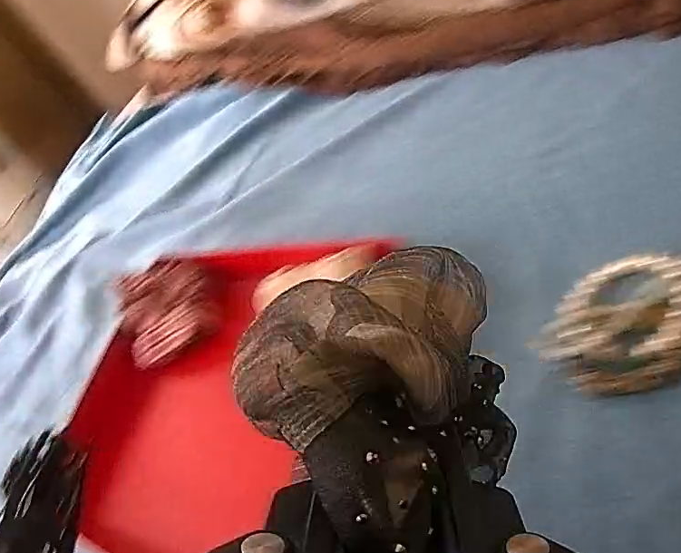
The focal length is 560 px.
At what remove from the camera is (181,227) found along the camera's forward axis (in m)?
0.54

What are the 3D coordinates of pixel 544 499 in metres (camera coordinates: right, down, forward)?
(0.092, 0.102, 0.226)

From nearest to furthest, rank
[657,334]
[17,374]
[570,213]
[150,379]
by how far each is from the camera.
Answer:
[657,334], [570,213], [150,379], [17,374]

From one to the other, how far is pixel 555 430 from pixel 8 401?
55.9cm

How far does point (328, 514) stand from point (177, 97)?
2.536 ft

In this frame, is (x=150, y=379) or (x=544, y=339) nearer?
(x=544, y=339)

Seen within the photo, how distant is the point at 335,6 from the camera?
1.551 ft

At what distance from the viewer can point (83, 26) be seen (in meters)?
1.13

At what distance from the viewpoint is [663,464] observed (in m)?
0.20

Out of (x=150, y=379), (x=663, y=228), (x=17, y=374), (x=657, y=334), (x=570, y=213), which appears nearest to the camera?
(x=657, y=334)

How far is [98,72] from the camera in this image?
1.23 metres

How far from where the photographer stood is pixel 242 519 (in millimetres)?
296

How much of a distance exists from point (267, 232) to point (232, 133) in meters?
0.18

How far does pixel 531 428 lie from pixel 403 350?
0.18m

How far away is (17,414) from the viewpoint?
50.3 cm

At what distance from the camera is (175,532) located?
1.026 feet

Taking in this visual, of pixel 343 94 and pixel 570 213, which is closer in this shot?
pixel 570 213

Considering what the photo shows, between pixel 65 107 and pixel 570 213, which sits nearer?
pixel 570 213

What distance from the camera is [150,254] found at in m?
0.54

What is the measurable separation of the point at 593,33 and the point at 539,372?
0.31m

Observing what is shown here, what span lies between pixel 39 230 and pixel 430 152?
617mm

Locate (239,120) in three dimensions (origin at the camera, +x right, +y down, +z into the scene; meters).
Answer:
(-0.114, -0.174, 0.599)

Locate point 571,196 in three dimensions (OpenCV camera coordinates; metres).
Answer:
(0.143, -0.051, 0.323)
